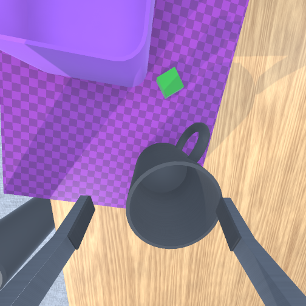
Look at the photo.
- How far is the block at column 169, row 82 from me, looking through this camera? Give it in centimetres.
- 18 cm
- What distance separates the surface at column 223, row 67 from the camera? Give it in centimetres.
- 19 cm
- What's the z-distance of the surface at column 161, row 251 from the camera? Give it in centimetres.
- 25 cm
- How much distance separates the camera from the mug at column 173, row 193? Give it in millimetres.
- 208 mm
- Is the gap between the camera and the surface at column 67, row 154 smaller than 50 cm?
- yes
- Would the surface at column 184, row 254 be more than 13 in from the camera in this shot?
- no
